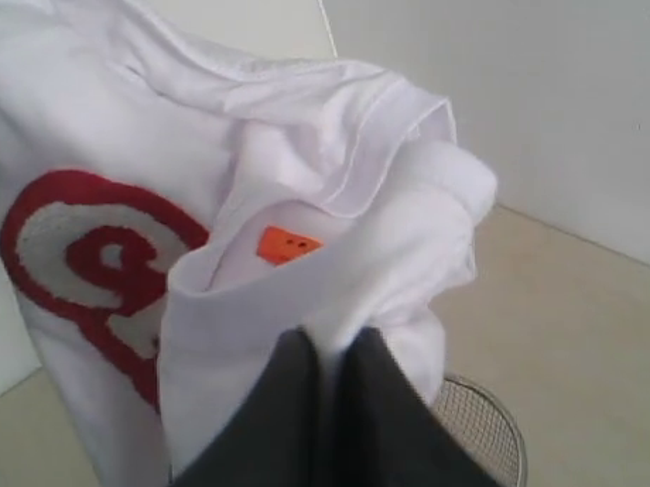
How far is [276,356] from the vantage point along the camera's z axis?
10.5cm

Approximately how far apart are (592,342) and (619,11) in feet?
1.101

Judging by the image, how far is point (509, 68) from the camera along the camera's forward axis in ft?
2.599

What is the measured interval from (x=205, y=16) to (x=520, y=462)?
0.646 meters

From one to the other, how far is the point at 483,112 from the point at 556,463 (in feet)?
1.403

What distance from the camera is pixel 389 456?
80mm

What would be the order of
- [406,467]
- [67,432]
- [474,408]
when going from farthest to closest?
1. [67,432]
2. [474,408]
3. [406,467]

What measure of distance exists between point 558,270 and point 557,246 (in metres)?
0.046

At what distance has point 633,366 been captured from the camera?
2.302ft

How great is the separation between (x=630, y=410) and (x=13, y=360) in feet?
2.525

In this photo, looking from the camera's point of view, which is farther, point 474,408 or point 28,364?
point 28,364

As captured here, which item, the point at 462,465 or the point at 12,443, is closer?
the point at 462,465

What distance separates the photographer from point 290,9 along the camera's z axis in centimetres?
97.1

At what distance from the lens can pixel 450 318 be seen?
32.51 inches

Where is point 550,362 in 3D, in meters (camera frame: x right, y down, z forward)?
(0.234, 0.123, 0.735)

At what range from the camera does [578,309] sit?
2.560 ft

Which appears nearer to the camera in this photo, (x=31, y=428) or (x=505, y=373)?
(x=505, y=373)

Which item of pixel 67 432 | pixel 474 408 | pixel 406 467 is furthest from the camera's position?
pixel 67 432

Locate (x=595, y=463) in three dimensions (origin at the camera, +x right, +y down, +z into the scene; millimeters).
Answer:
(240, 194, 634)

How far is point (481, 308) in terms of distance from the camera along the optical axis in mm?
823

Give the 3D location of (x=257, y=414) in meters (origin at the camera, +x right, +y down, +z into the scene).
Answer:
(-0.008, 0.021, 0.089)

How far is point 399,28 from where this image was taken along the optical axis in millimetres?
912

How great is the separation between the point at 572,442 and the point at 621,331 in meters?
0.149
